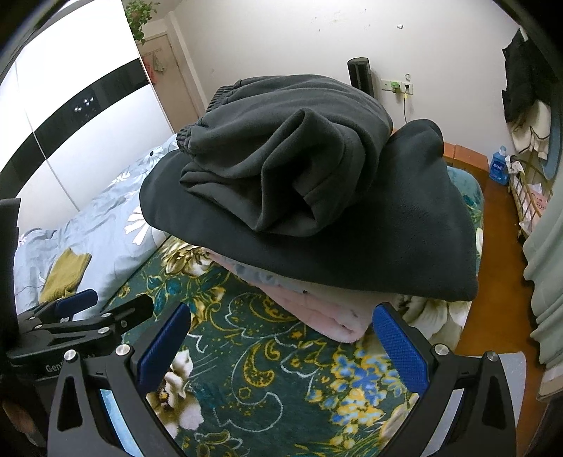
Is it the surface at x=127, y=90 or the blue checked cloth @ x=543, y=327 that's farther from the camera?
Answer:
no blue checked cloth visible
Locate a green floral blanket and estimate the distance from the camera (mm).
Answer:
x=281, y=368, 239 millimetres
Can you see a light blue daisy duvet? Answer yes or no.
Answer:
yes
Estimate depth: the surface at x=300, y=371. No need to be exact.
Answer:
232 millimetres
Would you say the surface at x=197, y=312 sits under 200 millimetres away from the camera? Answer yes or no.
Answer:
no
